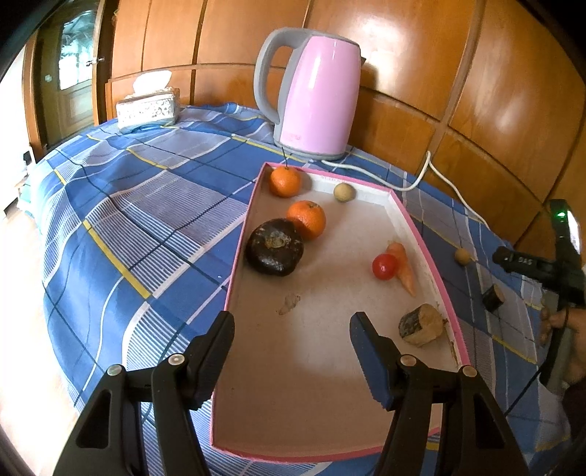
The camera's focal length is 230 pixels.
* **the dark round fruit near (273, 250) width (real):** 45 millimetres.
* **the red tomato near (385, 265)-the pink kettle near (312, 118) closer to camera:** The red tomato.
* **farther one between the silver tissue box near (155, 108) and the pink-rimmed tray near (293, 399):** The silver tissue box.
